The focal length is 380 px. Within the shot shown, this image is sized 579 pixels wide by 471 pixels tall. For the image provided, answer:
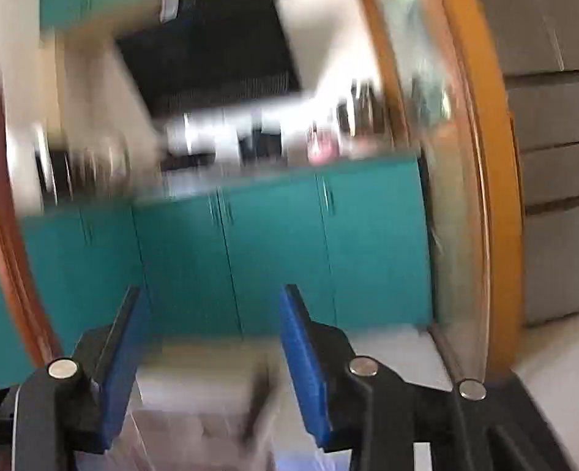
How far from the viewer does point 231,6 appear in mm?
1549

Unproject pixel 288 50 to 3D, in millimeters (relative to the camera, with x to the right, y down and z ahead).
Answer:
(24, -912, 1724)

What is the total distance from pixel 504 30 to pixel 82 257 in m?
1.846

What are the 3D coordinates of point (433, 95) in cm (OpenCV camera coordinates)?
(49.4, -44.1, 112.3)

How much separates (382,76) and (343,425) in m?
2.024

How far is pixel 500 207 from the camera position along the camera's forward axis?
98.2cm

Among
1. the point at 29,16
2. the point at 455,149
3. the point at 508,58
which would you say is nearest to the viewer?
the point at 455,149

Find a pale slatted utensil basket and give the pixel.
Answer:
[214,452]

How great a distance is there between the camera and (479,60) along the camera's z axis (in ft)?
3.009

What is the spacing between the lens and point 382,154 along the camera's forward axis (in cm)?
144.0

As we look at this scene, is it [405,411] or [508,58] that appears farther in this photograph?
[508,58]

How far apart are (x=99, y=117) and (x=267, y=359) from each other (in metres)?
1.736

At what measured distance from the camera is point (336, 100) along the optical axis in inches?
75.47

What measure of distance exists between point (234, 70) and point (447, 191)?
124.1cm

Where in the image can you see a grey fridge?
(563, 123)

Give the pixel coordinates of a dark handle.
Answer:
(259, 401)

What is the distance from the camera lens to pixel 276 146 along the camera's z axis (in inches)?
69.67

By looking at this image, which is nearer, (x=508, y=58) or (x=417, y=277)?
(x=508, y=58)

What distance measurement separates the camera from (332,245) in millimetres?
1545

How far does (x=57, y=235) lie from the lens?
3.663 ft
